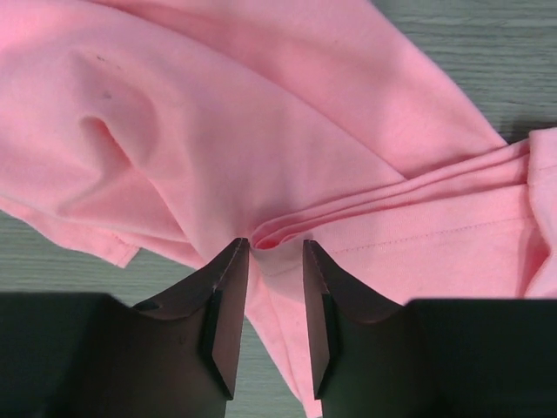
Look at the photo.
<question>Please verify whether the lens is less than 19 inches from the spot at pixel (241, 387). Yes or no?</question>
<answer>Yes.</answer>
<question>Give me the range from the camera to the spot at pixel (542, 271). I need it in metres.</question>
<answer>I'd say 0.164 metres.</answer>
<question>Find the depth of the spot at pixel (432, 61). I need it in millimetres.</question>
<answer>145 millimetres, roughly.</answer>
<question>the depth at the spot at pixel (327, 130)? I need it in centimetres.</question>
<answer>I'd say 14.6 centimetres.</answer>
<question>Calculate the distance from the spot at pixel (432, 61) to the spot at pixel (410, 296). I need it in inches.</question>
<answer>Estimated: 4.4 inches.</answer>
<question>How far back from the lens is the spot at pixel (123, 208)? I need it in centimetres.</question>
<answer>15.4 centimetres from the camera.</answer>
